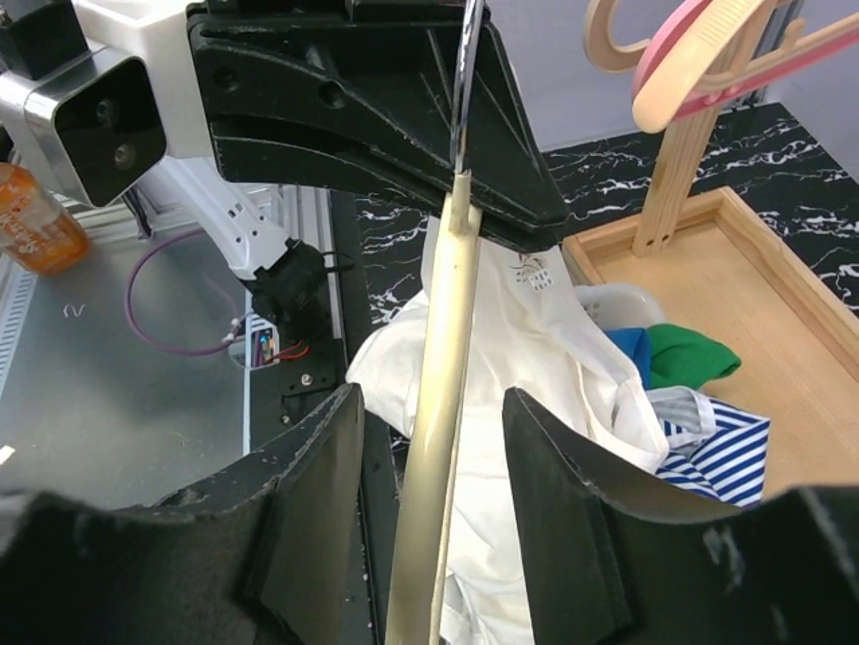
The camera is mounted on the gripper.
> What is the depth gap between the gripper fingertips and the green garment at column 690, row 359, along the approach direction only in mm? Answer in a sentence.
The fingertips would draw even with the green garment at column 690, row 359 after a forward move of 206 millimeters.
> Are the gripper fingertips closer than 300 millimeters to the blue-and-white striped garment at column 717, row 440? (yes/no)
No
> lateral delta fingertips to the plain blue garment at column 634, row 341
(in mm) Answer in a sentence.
Lining my fingers up with the plain blue garment at column 634, row 341 takes a sideways move of 194 millimeters to the right.
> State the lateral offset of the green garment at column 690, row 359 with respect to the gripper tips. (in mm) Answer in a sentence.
With respect to the gripper tips, the lateral displacement of the green garment at column 690, row 359 is 238 millimeters to the right.
